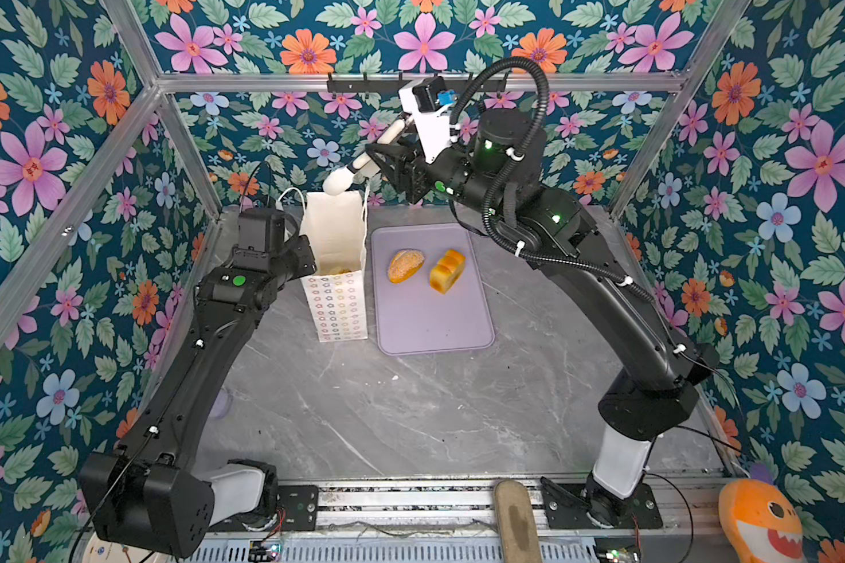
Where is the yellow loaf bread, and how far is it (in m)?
(445, 276), 1.001 m
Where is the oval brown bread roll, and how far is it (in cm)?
(403, 264), 103.8 cm
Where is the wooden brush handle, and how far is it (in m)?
(520, 543), 0.691 m
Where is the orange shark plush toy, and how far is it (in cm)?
(763, 525), 65.8 cm
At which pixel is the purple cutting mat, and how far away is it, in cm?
(410, 316), 99.8 cm
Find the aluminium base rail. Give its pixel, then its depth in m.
(408, 526), 0.744 m
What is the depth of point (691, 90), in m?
0.949
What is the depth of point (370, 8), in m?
0.837
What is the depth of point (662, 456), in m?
0.812
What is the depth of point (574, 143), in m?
1.102
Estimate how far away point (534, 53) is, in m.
0.913
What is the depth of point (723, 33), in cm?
84.6
